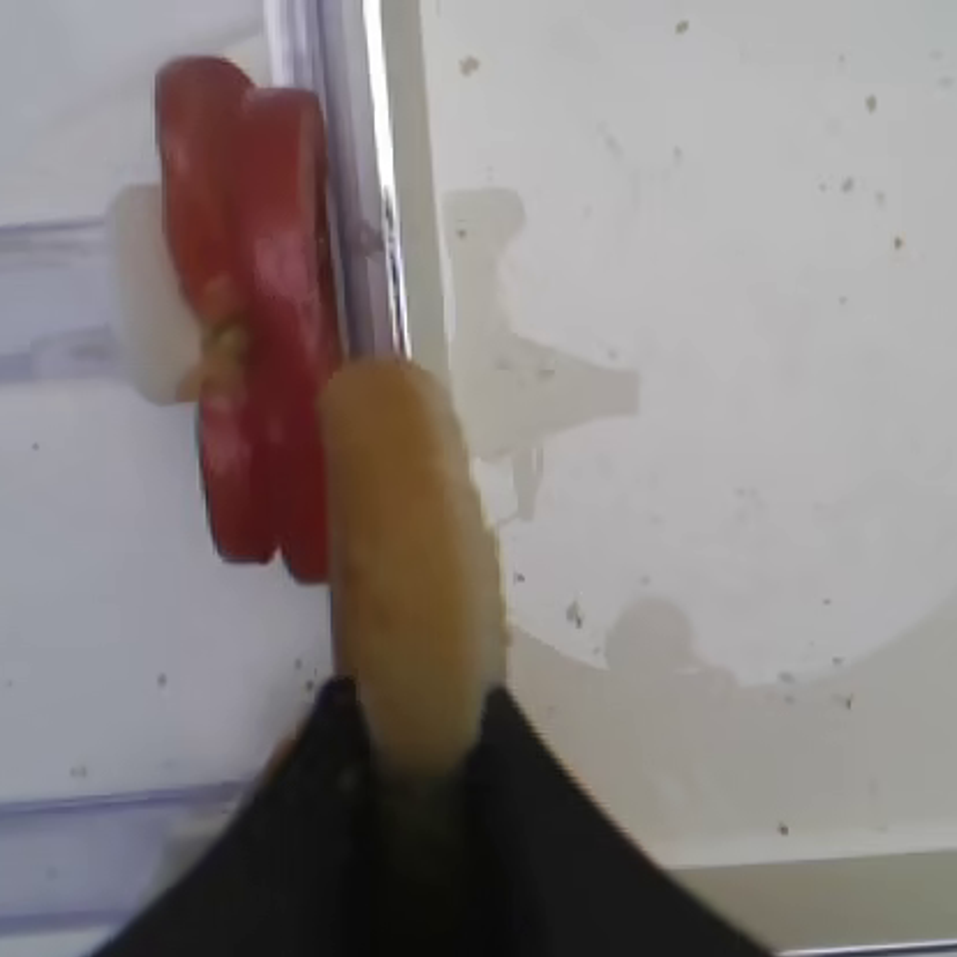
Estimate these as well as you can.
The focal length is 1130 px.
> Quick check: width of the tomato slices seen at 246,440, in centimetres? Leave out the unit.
2.5
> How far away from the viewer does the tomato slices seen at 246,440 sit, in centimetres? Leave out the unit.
20.2
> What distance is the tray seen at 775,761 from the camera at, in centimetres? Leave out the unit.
27.5
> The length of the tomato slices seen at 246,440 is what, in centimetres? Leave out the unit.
8.8
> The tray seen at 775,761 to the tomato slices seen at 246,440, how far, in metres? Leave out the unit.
0.157
